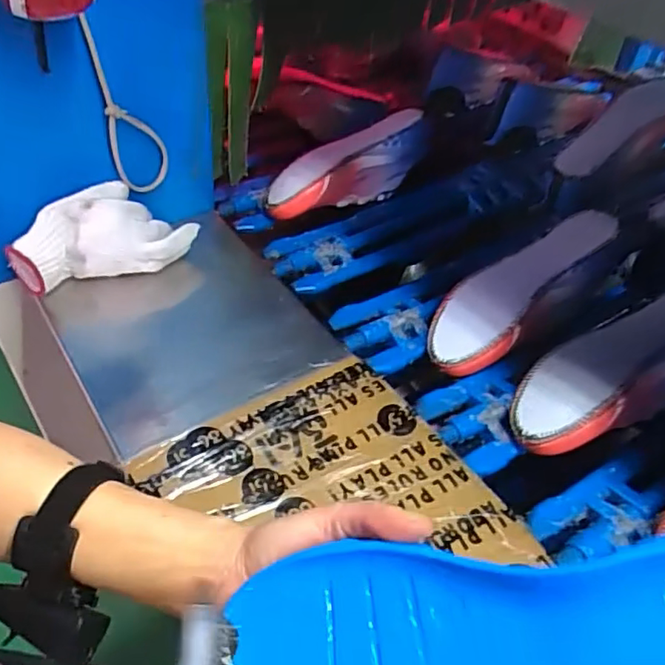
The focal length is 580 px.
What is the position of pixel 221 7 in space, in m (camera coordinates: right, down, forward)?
(-0.120, -0.339, 0.632)

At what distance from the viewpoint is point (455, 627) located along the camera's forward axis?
0.810 ft

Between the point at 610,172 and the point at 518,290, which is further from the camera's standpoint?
the point at 610,172

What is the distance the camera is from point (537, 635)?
0.768ft

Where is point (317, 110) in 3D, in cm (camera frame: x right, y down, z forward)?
(-2.5, -29.3, 81.0)

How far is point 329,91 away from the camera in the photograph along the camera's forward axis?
2.647 ft

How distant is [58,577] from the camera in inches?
12.01

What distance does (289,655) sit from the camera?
263 millimetres

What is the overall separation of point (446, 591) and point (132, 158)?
21.01 inches

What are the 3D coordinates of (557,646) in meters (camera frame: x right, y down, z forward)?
(0.087, 0.123, 0.231)

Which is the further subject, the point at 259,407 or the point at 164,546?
the point at 259,407

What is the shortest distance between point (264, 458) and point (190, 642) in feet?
0.783

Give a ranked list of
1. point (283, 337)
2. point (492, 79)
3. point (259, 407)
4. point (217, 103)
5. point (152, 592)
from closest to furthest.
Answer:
point (152, 592) < point (259, 407) < point (283, 337) < point (217, 103) < point (492, 79)

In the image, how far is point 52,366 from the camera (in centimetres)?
70.4

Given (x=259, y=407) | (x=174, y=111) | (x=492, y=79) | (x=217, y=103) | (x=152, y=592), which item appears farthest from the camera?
(x=492, y=79)

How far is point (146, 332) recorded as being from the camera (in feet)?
2.452

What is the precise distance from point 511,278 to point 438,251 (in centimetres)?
14.0

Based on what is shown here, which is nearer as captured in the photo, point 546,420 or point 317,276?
point 546,420

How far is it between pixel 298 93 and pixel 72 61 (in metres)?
0.340

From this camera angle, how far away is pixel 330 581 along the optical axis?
26.9 cm

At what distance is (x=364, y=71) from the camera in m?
1.061

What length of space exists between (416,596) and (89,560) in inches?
6.91

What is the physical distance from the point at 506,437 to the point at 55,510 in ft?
1.335
